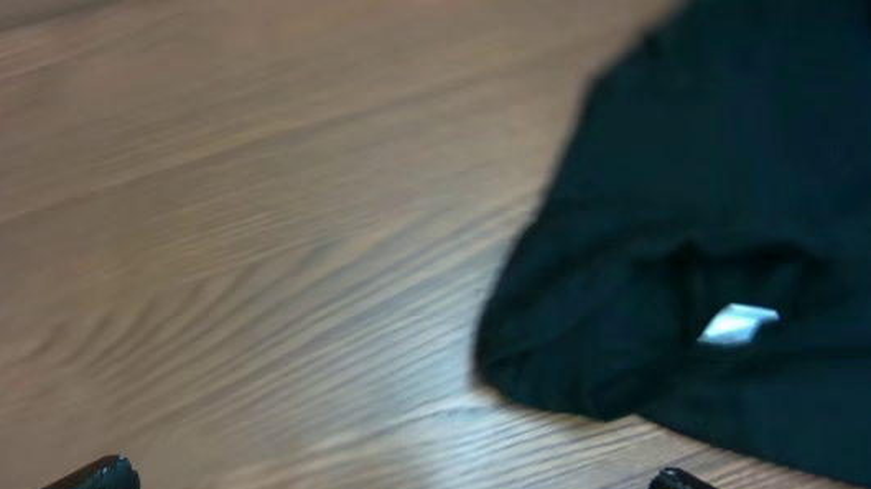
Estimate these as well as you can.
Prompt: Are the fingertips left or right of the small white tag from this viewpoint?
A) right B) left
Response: B)

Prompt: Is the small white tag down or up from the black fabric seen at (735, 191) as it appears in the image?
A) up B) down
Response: B)

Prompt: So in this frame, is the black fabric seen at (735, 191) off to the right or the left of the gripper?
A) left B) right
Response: B)

